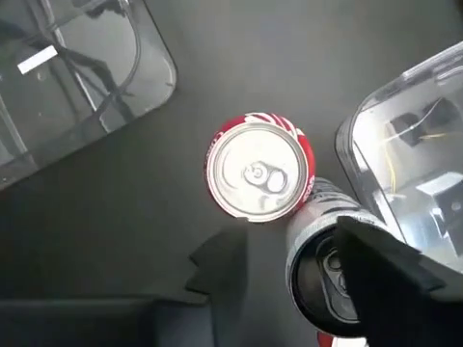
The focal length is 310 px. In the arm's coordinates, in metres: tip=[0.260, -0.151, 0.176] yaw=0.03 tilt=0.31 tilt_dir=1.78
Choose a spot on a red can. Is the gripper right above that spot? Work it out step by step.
Red can: at (260, 178)
Spot straight below the gripper: (287, 203)
Offset right in the picture ≈ -0.014 m
Offset up in the picture ≈ 0.012 m
Picture right, in the arm's axes = (cos(yaw), sin(yaw)) = (cos(0.03), sin(0.03)) = (1.000, 0.030)
Picture up, in the arm's axes = (-sin(yaw), cos(yaw)) = (-0.030, 1.000)
Move = offset right * picture right + offset up * picture up = -0.014 * (1.000, 0.030) + 0.012 * (-0.030, 1.000) = (-0.014, 0.012) m
Target = tip + move = (0.260, -0.151) + (-0.014, 0.012) = (0.246, -0.139) m
Length of the move = sqrt((-0.014)^2 + 0.012^2) = 0.018 m
Lined up (within 0.02 m)? 0.018 < 0.02, so yes
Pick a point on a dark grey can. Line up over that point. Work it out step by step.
Dark grey can: at (313, 270)
Spot straight below the gripper: (287, 203)
Offset right in the picture ≈ 0.011 m
Offset up in the picture ≈ -0.026 m
Picture right, in the arm's axes = (cos(yaw), sin(yaw)) = (cos(0.03), sin(0.03)) = (1.000, 0.030)
Picture up, in the arm's axes = (-sin(yaw), cos(yaw)) = (-0.030, 1.000)
Move = offset right * picture right + offset up * picture up = 0.011 * (1.000, 0.030) + (-0.026) * (-0.030, 1.000) = (0.012, -0.026) m
Target = tip + move = (0.260, -0.151) + (0.012, -0.026) = (0.272, -0.177) m
Length of the move = sqrt(0.012^2 + (-0.026)^2) = 0.029 m
Lined up before the move (within 0.02 m)? 0.029 >= 0.02, so no
